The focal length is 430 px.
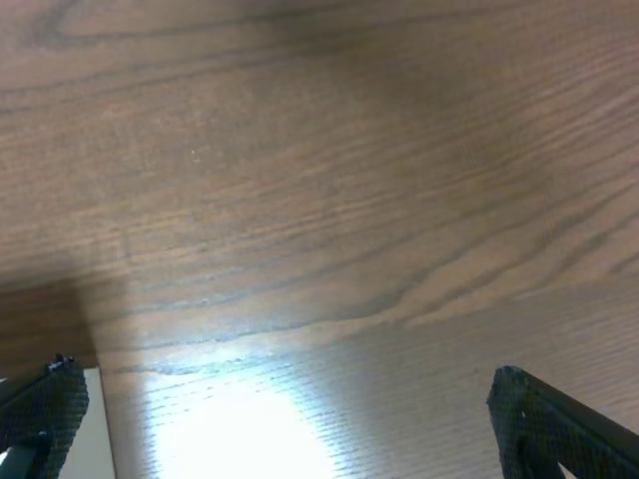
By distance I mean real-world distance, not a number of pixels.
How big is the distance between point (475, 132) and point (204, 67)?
184 mm

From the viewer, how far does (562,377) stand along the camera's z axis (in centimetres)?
31.1

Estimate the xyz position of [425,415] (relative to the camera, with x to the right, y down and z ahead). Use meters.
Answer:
(0.072, 0.121, 0.303)

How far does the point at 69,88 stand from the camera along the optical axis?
268mm

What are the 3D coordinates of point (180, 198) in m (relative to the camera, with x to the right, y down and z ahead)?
(-0.092, -0.027, 0.279)

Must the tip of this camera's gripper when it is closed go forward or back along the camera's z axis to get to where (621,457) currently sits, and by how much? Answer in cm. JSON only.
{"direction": "back", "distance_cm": 3.1}

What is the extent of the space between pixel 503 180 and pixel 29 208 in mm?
316

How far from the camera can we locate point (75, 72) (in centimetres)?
26.8

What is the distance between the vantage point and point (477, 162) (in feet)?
0.973

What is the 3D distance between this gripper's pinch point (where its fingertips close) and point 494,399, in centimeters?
4.7

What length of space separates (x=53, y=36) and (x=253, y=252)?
0.629 feet

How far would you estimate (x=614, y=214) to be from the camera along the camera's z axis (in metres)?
0.307

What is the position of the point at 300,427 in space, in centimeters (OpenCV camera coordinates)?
(-1.4, 12.9, 29.6)

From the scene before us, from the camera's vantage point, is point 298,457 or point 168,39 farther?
point 298,457

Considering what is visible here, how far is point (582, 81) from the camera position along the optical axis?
0.300 m

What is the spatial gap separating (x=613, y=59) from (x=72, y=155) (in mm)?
364

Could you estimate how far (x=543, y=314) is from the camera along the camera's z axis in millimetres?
307

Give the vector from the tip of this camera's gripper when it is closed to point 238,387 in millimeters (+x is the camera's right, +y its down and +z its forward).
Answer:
(-47, 66, 195)

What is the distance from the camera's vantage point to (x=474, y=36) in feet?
0.957

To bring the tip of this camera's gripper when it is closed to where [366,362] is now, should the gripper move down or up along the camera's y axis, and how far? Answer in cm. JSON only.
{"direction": "down", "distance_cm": 4.9}

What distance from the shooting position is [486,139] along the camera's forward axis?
29.6 cm

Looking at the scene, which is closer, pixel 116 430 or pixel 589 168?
pixel 116 430

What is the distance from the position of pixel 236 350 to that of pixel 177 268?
0.224 feet

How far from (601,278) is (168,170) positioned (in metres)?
0.301
